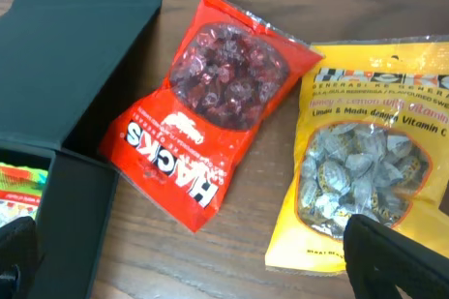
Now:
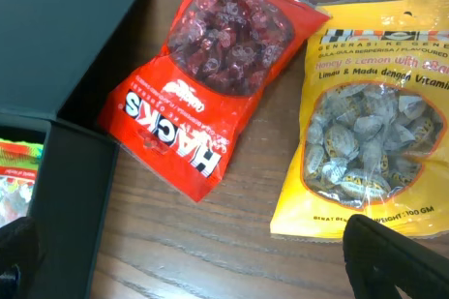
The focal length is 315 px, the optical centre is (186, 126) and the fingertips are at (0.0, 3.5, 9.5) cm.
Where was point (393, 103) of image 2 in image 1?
[382, 142]
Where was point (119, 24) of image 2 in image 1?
[124, 58]
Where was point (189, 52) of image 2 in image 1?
[189, 86]
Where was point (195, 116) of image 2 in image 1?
[194, 148]
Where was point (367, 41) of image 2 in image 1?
[357, 81]
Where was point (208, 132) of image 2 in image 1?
[206, 163]
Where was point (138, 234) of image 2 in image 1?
[135, 262]
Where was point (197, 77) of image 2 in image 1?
[197, 111]
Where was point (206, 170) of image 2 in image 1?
[203, 201]
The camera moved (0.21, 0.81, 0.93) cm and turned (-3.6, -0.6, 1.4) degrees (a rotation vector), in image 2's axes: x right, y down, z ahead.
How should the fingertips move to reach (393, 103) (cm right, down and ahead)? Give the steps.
In image 1: (382, 142)
Lens distortion: small
With the camera's turn undone = (382, 142) rotated by (3.6, 0.6, -1.4) degrees = (387, 117)
Shift in y = 117 − 103 = 14 px
Pixels from centre = 117 − 126 = -9 px
Depth = (focal length × move down − pixels from centre × move ahead) / shift = (315 × 0.81 − (-9) × 0.93) / 14 = (255.15 − (-8.37)) / 14 = 263.52 / 14 = 18.8 cm
Right of the camera = (x − centre x) × depth / focal length = (393 − 186) × 18.8 / 315 = 12.4 cm
Down from the camera = (y − centre y) × depth / focal length = (103 − 126) × 18.8 / 315 = -1.4 cm
From the fingertips = (right, down, depth) − fingertips = (12.4, -1.4, 18.8) − (0.0, 3.5, 9.5) = (12.4, -4.9, 9.3) cm
Would the fingertips close on that exact spot? no
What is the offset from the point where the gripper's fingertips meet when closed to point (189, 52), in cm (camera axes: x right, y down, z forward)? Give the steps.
In image 1: (189, 86)
Lens distortion: small
With the camera's turn undone = (189, 86) rotated by (3.6, 0.6, -1.4) degrees = (191, 66)
Shift in y = 66 − 52 = 14 px
Pixels from centre = 66 − 126 = -60 px
Depth = (focal length × move down − pixels from centre × move ahead) / shift = (315 × 0.81 − (-60) × 0.93) / 14 = (255.15 − (-55.8)) / 14 = 310.95 / 14 = 22.2 cm
Right of the camera = (x − centre x) × depth / focal length = (189 − 186) × 22.2 / 315 = 0.2 cm
Down from the camera = (y − centre y) × depth / focal length = (52 − 126) × 22.2 / 315 = -5.2 cm
From the fingertips = (right, down, depth) − fingertips = (0.2, -5.2, 22.2) − (0.0, 3.5, 9.5) = (0.2, -8.7, 12.7) cm
Would the fingertips close on that exact spot? no
